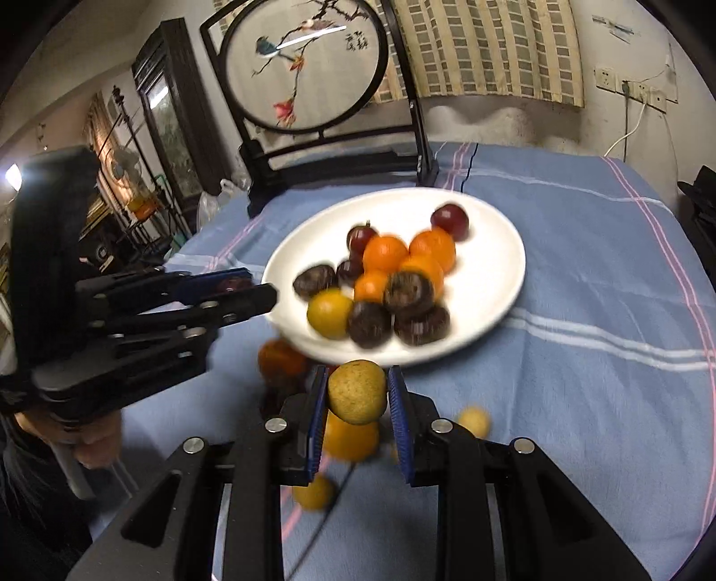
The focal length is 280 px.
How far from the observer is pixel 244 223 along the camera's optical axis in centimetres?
48.8

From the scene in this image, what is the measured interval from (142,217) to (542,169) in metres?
3.112

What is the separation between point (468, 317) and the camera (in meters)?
0.207

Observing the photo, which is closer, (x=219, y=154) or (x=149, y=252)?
(x=219, y=154)

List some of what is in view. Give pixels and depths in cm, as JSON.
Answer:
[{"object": "blue-clothed worktop", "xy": [560, 402], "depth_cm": 14.4}, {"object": "yellow-green kumquat", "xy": [357, 392], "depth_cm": 10.3}]

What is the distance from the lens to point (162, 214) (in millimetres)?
1935

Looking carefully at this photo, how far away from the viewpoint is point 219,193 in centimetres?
126.8

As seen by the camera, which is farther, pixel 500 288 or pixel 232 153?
pixel 232 153

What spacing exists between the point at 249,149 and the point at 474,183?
16.90 inches

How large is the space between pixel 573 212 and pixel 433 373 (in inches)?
12.18

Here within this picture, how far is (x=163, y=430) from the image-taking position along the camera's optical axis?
0.666 feet

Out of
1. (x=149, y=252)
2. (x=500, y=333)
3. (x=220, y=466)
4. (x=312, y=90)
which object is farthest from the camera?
(x=149, y=252)

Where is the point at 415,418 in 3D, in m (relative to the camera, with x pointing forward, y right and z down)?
(0.081, 0.018, 0.036)

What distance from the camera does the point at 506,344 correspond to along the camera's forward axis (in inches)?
7.43

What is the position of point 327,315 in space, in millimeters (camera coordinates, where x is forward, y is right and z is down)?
(205, -24, 8)

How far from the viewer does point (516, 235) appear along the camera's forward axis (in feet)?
0.721

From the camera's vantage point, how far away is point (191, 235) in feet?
6.048

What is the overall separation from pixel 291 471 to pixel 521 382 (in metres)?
0.167
